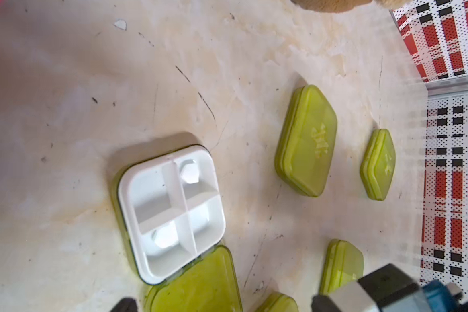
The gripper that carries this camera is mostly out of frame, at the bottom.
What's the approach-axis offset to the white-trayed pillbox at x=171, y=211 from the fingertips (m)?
It's 0.069 m.
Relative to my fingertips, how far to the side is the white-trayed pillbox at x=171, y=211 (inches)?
Roughly 1.2 in to the left for the white-trayed pillbox at x=171, y=211.
